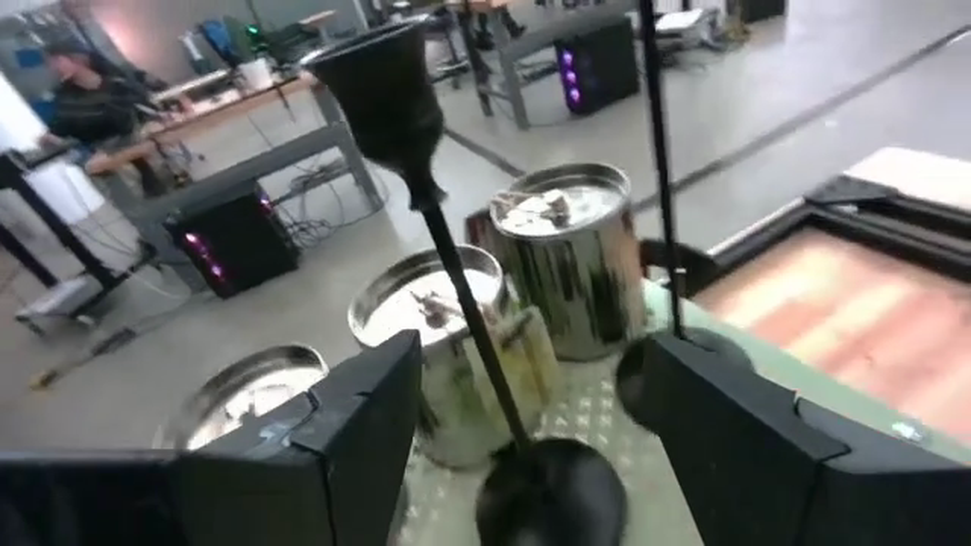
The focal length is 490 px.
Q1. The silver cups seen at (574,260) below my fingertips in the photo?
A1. no

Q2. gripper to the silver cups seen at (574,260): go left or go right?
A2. right

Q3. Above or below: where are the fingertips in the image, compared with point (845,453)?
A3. above

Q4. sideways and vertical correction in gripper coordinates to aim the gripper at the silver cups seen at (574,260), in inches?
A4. right by 1.3 inches and down by 0.8 inches

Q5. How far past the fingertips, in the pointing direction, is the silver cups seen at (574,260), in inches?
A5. 5.5 inches

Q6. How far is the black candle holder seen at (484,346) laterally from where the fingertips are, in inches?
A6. left by 0.5 inches

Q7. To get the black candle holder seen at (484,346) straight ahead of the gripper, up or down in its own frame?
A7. down

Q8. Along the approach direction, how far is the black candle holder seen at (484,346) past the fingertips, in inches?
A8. 2.0 inches

